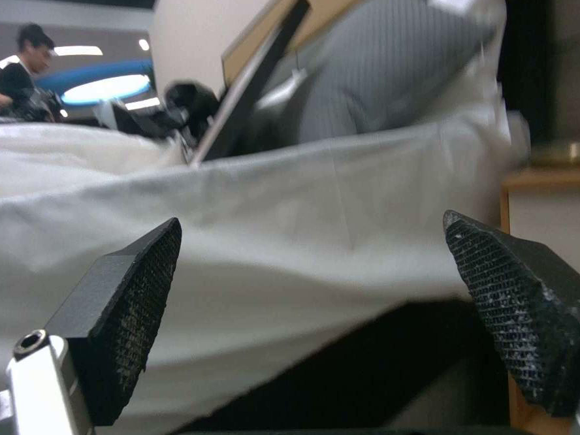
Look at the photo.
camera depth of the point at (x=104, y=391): 78 mm.
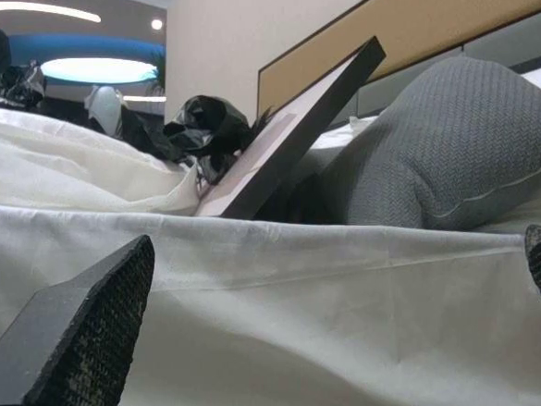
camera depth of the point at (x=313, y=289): 402 mm.
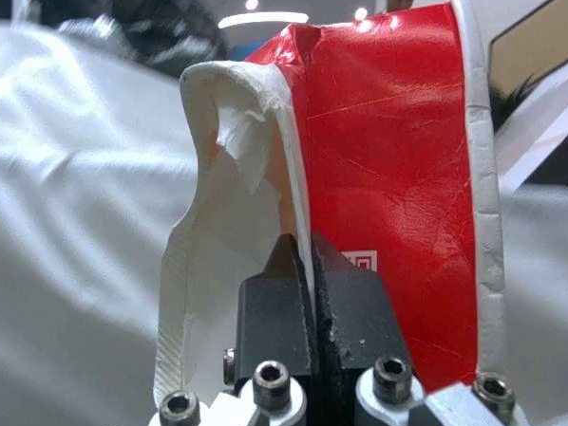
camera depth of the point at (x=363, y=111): 168 mm.
